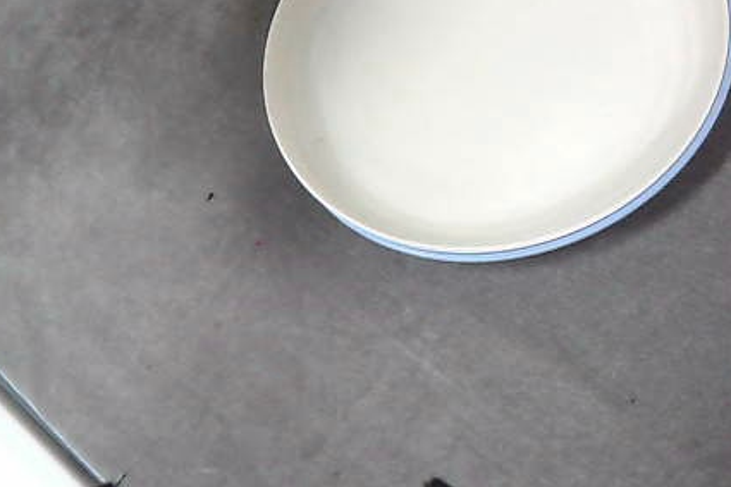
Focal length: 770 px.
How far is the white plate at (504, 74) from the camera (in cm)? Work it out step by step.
Physical size ≈ 20.4 cm
Edges: (264, 86), (730, 86)
Apparent size = 730 − 264 = 466 px
Distance = focal length × physical size ÷ apparent size = 770 × 20.4 ÷ 466 = 33.7 cm
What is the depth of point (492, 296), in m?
0.35
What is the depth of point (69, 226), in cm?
45.1
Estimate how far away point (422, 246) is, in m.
0.34
